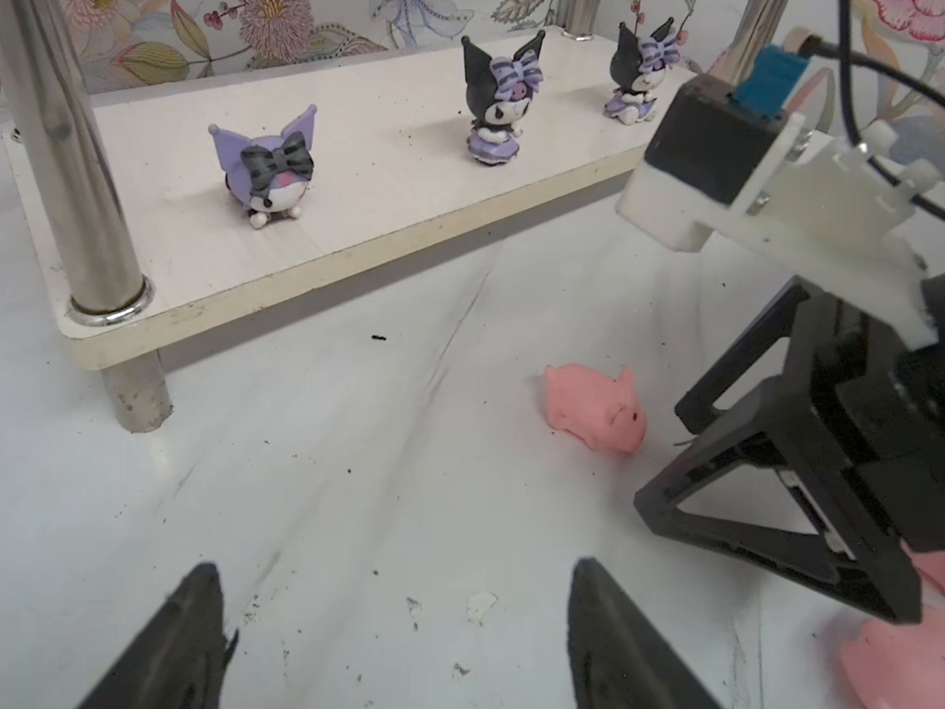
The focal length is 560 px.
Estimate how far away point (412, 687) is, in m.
0.186
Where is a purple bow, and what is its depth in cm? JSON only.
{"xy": [519, 75], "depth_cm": 29.4}
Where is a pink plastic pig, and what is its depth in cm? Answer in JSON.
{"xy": [592, 405], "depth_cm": 25.4}
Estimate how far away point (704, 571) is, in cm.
22.2
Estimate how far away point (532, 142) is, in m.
0.354
